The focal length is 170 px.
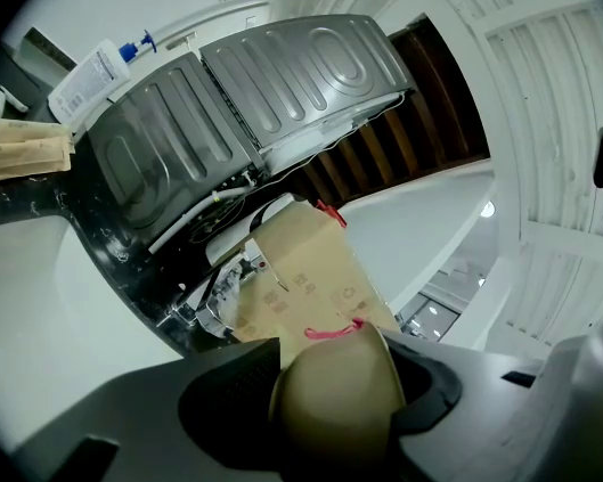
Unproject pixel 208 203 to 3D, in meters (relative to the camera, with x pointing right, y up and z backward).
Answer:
(-0.292, 0.116, -0.508)

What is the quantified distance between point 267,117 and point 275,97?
0.079 meters

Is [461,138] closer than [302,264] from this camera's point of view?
No

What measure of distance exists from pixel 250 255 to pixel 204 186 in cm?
37.1

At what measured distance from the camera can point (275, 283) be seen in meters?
0.343

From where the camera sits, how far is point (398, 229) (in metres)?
1.149

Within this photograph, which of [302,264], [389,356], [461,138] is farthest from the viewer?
[461,138]

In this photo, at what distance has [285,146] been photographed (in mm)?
549

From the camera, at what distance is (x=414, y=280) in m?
0.720

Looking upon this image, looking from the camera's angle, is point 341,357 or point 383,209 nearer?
point 341,357

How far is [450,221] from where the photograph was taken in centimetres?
84.8

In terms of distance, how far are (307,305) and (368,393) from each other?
309mm

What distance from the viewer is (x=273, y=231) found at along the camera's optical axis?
0.494 m

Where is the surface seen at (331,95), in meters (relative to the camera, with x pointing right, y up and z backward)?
(0.090, 0.526, -0.506)

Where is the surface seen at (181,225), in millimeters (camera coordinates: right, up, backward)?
(-376, 50, -495)

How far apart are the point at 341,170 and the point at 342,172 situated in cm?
3.0

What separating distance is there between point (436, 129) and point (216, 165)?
1.729 m

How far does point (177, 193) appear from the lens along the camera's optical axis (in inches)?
18.49

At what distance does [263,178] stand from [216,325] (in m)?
0.673

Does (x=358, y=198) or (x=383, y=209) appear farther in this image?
(x=358, y=198)

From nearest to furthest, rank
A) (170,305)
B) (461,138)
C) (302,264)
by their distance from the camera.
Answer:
(170,305) < (302,264) < (461,138)

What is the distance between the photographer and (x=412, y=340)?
77mm

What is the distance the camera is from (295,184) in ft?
7.470
